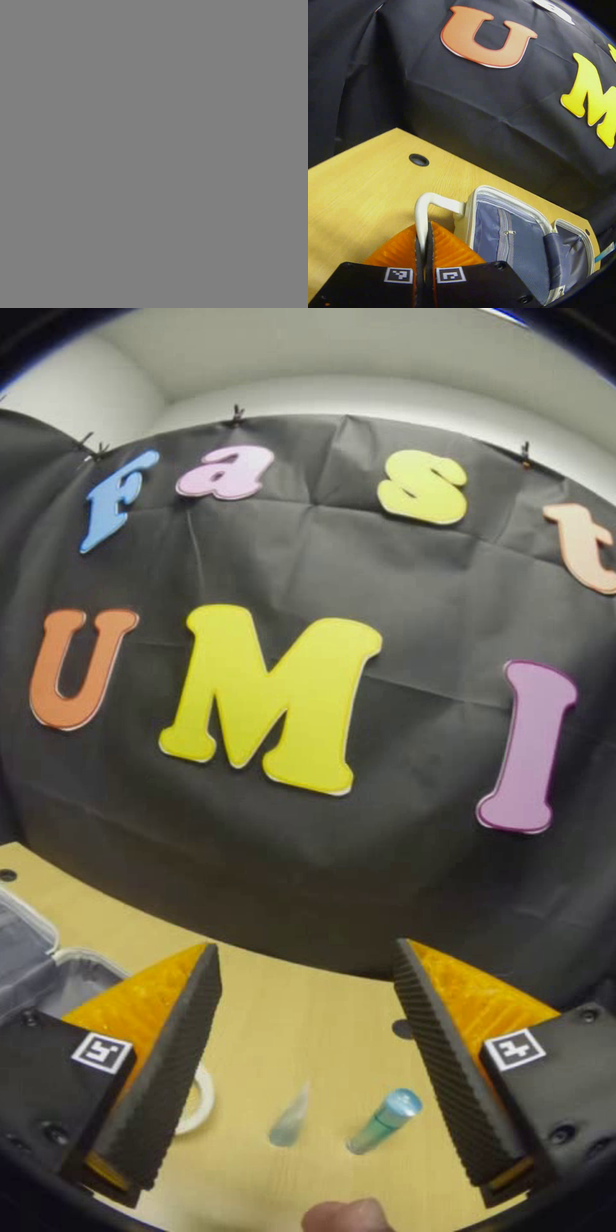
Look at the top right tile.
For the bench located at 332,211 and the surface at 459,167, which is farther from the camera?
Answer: the surface at 459,167
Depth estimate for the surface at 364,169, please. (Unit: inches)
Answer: 8.8 in
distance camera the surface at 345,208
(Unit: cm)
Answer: 14.0 cm
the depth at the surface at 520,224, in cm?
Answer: 22.9 cm
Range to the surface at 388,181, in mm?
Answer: 229 mm
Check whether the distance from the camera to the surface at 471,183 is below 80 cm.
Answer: yep
